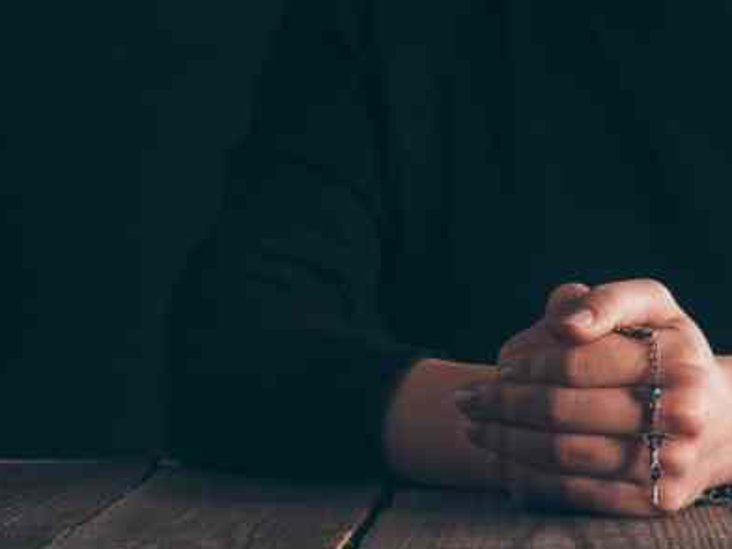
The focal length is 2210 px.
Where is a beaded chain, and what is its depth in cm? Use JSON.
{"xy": [650, 406], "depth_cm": 102.6}
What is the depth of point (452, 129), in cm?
140.0
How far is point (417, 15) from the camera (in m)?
1.388
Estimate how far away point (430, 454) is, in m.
1.093
